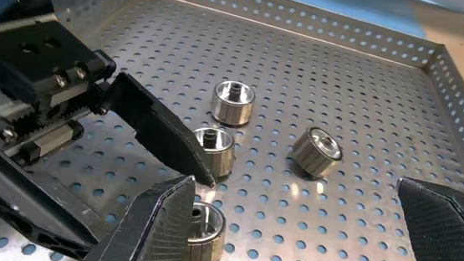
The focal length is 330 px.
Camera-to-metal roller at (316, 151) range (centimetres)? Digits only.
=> 24.6
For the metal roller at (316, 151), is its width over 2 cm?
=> yep
